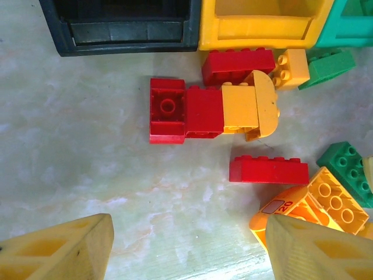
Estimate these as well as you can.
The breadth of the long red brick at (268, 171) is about 21 millimeters.
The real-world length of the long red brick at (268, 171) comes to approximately 69 millimeters.
